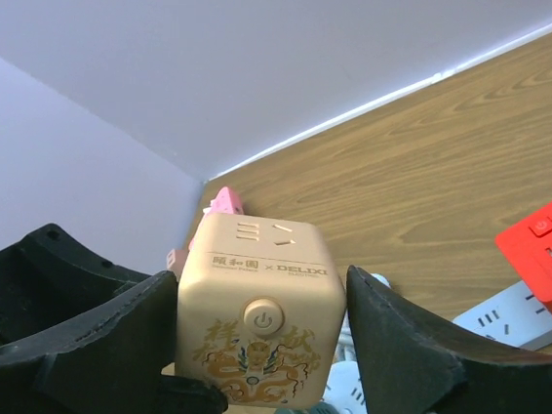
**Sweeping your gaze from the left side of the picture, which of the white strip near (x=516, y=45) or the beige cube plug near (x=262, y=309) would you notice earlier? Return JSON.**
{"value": "the beige cube plug"}

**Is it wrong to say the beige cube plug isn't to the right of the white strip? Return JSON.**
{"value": "no"}

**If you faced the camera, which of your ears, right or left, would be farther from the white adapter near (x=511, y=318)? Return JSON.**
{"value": "right"}

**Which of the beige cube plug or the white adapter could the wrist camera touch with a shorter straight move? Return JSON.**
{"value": "the beige cube plug"}

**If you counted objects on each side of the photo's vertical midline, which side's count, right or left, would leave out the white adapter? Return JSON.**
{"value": "left"}

